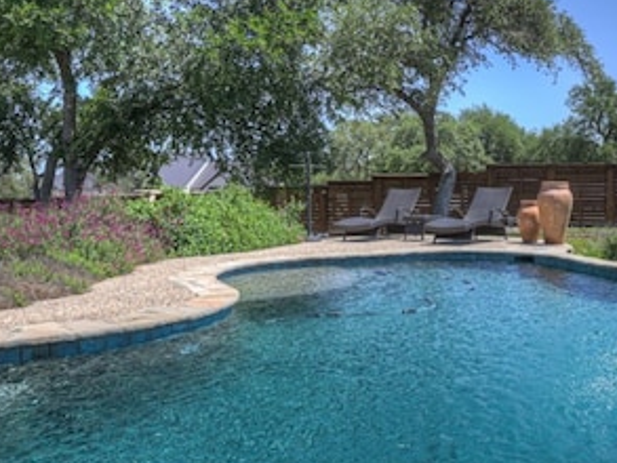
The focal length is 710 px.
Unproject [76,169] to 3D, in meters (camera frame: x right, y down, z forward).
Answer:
(-4.79, -1.37, 16.43)

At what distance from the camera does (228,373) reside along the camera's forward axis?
574cm

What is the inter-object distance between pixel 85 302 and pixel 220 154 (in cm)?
873

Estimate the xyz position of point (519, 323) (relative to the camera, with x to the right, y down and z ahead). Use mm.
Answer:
(2090, 919, 6881)

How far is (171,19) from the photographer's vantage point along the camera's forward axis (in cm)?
1487

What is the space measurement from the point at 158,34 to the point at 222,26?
1.28 metres

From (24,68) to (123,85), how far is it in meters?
3.44

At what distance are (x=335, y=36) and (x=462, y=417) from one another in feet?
40.0

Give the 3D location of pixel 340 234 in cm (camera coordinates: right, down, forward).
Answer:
(75, 6, 1592)

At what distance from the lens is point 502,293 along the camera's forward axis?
8.64 meters

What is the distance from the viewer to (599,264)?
31.3 feet

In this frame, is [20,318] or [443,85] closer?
[20,318]

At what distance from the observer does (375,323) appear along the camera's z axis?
23.9 ft

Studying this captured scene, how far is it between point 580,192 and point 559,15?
16.9ft

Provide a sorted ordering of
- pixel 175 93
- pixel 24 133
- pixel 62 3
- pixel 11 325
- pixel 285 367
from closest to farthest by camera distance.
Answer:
pixel 285 367 → pixel 11 325 → pixel 62 3 → pixel 175 93 → pixel 24 133

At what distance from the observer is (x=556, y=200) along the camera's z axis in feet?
39.1

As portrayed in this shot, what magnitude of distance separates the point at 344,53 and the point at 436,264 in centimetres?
589

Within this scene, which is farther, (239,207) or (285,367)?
(239,207)

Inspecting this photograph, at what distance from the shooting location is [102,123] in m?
16.4

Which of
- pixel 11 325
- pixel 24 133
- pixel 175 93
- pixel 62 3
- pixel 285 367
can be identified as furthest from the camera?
pixel 24 133

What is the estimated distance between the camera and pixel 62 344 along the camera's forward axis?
21.0 feet

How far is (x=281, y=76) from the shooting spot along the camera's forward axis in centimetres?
1523
